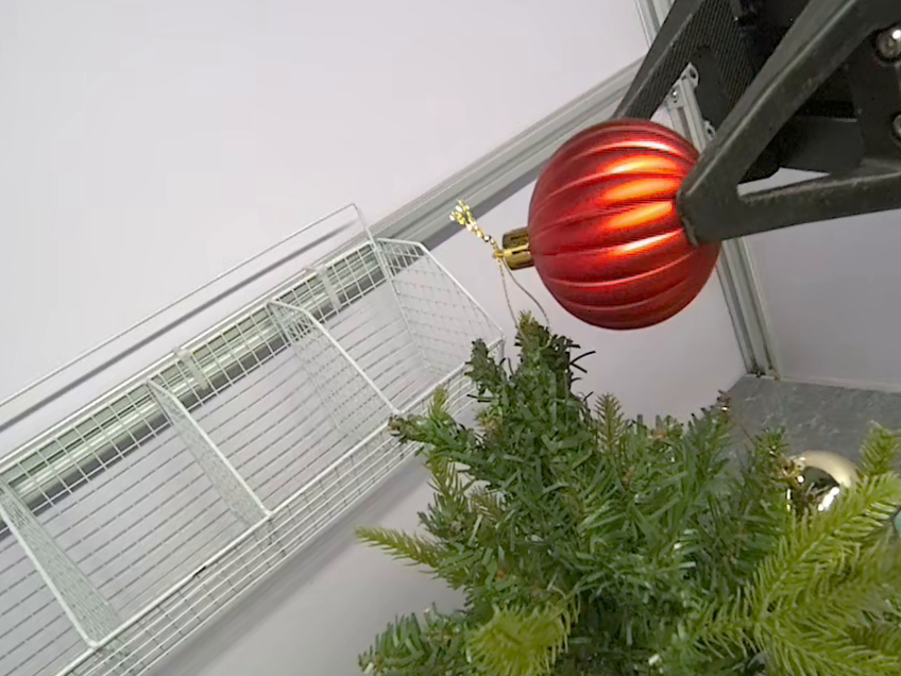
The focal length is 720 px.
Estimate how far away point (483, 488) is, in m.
0.28
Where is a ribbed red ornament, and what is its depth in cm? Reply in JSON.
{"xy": [624, 267], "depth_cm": 18.2}
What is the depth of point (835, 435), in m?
0.80
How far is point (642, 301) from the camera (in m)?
0.19
